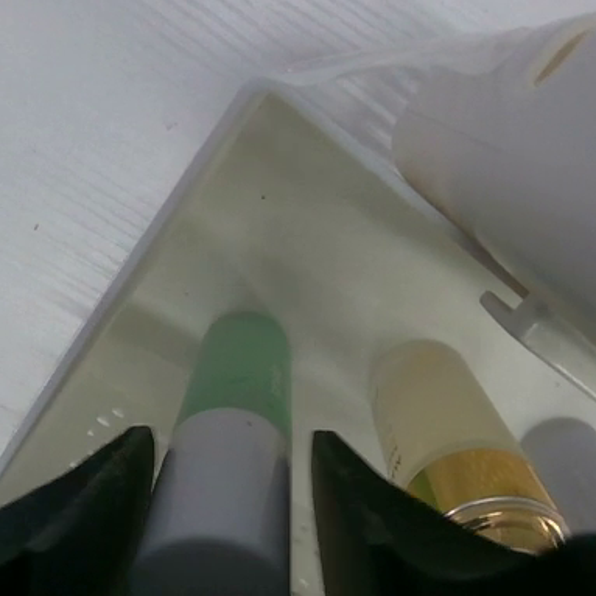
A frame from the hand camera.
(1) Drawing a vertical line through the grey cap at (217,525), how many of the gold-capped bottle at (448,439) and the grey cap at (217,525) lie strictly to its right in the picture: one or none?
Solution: one
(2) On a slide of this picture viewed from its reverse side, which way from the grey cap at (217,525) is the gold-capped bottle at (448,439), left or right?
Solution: left
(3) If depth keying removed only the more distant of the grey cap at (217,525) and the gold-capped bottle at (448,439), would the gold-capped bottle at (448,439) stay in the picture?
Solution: no
